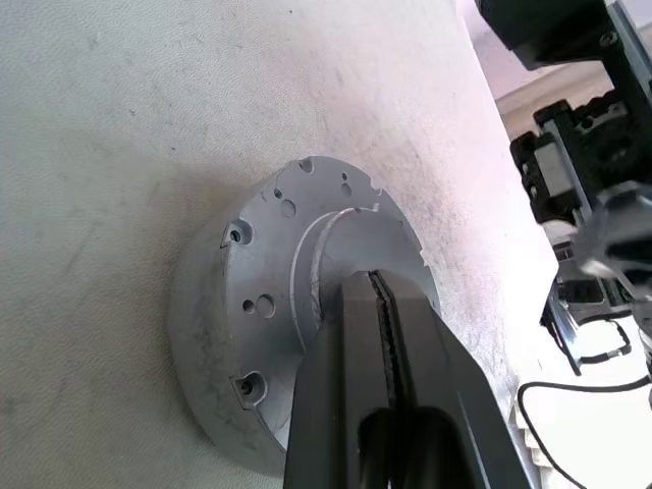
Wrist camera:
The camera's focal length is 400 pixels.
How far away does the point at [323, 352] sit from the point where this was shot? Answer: 74 millimetres
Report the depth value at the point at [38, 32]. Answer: 98 millimetres
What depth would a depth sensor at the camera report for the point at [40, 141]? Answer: 92 millimetres
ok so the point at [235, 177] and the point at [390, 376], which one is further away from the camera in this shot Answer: the point at [235, 177]
